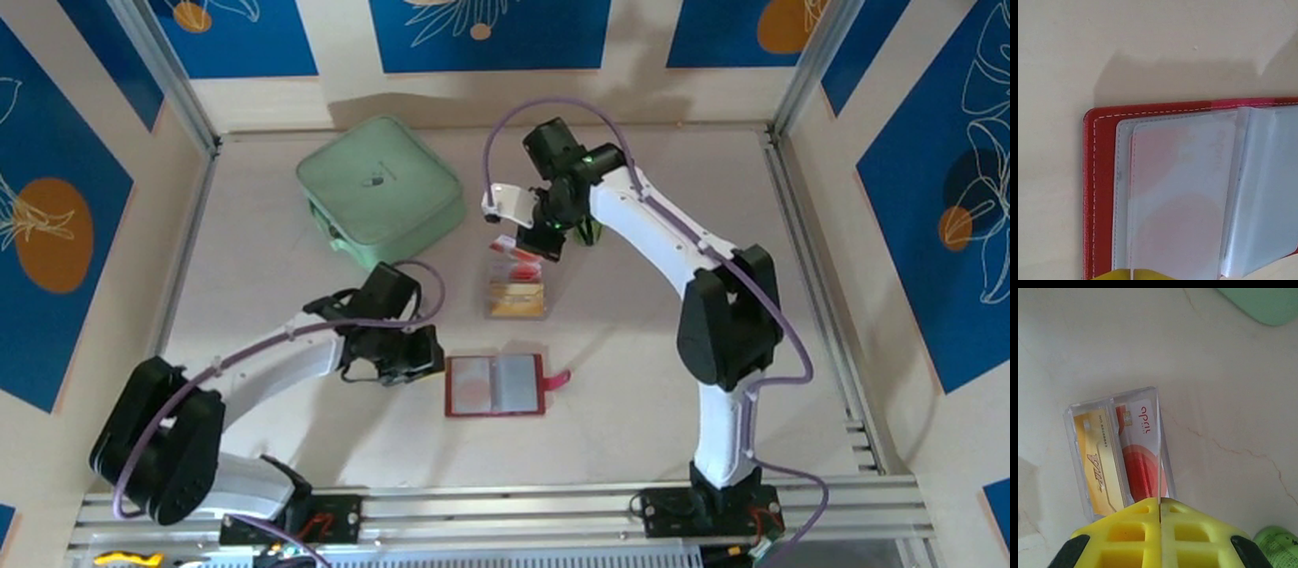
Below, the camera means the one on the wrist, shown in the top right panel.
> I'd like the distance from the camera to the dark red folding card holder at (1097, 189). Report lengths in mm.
122 millimetres
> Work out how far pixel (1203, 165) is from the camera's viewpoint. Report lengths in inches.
5.8 inches
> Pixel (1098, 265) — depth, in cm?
13.3 centimetres
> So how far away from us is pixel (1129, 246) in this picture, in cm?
13.8 centimetres
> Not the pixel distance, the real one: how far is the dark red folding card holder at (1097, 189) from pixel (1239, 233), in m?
0.089 metres
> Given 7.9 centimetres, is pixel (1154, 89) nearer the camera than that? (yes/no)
No
